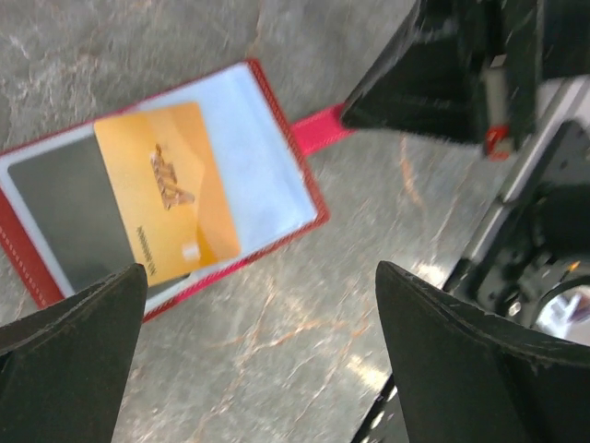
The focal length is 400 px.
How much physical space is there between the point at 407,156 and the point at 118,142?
0.19m

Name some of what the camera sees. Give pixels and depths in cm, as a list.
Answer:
- orange-tan credit card (167, 189): 20.0 cm
- dark-red card holder (20, 246): 17.4 cm
- grey panel (61, 217): 18.1 cm

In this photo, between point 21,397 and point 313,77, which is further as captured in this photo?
point 313,77

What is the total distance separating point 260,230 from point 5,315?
0.13m

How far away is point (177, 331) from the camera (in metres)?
0.21

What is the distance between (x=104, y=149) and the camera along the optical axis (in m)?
0.19

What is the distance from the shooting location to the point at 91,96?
0.20 metres

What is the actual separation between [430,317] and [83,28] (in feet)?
0.69

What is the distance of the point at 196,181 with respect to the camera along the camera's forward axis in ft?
0.68

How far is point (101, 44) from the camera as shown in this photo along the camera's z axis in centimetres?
19.8

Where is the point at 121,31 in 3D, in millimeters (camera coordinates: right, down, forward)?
(-92, -100, 203)

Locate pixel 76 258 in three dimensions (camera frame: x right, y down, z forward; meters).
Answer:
(-0.106, 0.018, 0.185)

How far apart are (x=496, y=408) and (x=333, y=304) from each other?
0.18 m

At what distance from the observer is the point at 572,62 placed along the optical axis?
0.15m

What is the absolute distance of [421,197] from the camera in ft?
0.97

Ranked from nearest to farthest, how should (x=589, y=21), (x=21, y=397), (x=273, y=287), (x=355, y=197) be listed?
(x=21, y=397)
(x=589, y=21)
(x=273, y=287)
(x=355, y=197)

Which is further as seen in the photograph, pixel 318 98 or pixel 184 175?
pixel 318 98

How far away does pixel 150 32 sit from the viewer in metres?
0.21
